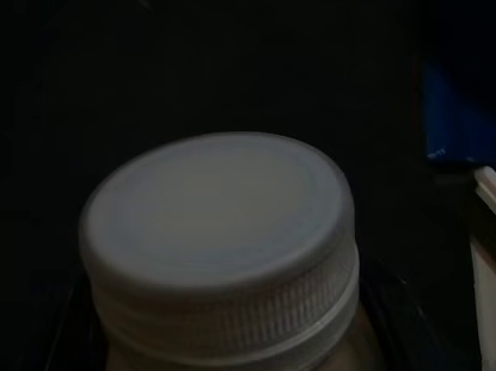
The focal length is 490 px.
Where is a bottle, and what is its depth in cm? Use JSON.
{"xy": [245, 368], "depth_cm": 6.0}
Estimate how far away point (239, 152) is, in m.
0.080
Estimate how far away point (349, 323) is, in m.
0.066
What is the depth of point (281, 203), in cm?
6.5
